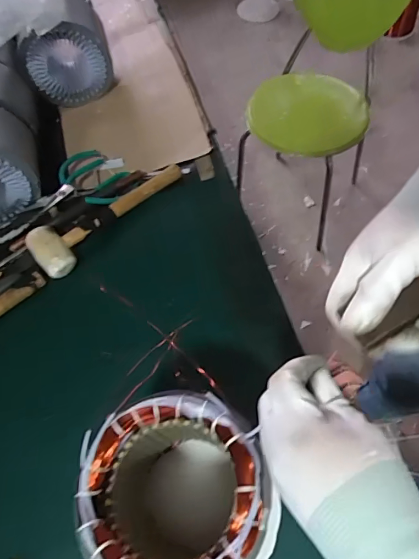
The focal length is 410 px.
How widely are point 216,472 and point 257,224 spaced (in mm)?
1197

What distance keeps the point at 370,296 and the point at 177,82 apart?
2.324 ft

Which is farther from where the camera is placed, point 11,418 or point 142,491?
point 11,418

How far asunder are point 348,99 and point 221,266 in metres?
0.886

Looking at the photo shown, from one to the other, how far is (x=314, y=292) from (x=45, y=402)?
0.992 meters

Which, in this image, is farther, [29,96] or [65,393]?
[29,96]

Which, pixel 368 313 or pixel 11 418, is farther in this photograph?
pixel 11 418

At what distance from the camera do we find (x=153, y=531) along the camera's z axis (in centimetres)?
43.5

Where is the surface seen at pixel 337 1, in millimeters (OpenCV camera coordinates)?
(369, -801, 1172)

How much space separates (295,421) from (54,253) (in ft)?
1.496

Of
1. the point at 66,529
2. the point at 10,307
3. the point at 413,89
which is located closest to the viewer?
the point at 66,529

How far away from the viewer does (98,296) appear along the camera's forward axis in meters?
0.635

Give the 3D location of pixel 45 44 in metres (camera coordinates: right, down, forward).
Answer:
(-0.286, -0.409, 0.730)

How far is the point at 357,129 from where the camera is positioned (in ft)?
3.729

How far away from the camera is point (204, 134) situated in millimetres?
755

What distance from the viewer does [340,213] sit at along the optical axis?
5.069ft

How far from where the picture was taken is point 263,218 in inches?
62.35

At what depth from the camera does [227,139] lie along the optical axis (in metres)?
1.808

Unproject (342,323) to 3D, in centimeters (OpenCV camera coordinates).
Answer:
(9.3, 3.1, 28.6)

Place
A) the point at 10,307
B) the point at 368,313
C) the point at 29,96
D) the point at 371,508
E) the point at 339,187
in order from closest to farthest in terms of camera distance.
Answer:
the point at 371,508
the point at 368,313
the point at 10,307
the point at 29,96
the point at 339,187

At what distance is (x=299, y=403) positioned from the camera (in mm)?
256

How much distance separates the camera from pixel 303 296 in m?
1.402

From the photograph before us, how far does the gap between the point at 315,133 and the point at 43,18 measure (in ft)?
2.442
